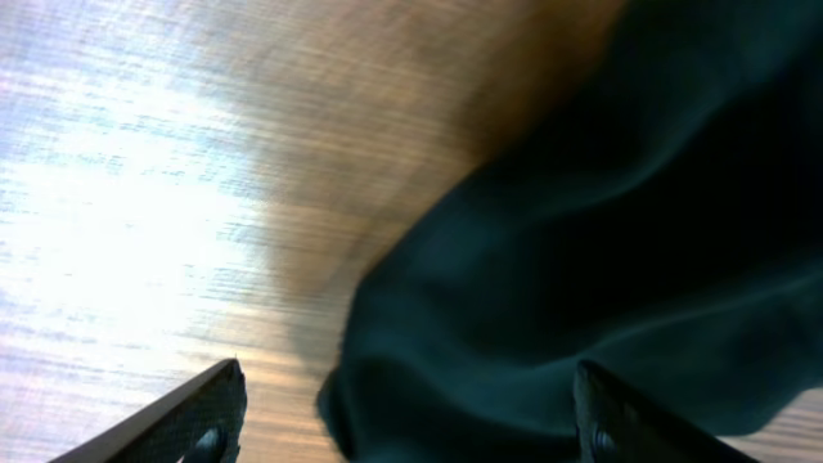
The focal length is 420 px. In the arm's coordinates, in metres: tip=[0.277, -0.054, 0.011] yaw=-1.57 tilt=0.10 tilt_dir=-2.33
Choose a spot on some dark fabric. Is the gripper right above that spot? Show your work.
Dark fabric: pixel (619, 251)
Going straight down, the gripper lands at: (405, 332)
Gap right in the picture: about 0.050 m
Gap up in the picture: about 0.024 m
Picture right, in the arm's axes = (cos(yaw), sin(yaw)) = (cos(-1.57), sin(-1.57)) = (0.001, -1.000)
Picture up, in the arm's axes = (-sin(yaw), cos(yaw)) = (1.000, 0.001)
Move = gap right * picture right + gap up * picture up = 0.050 * (0.001, -1.000) + 0.024 * (1.000, 0.001) = (0.024, -0.050) m
Target = tip + move = (0.277, -0.054) + (0.024, -0.050) = (0.301, -0.104) m
Length of the move = sqrt(0.024^2 + (-0.050)^2) = 0.055 m
Lined up (within 0.02 m)? 0.055 >= 0.02, so no
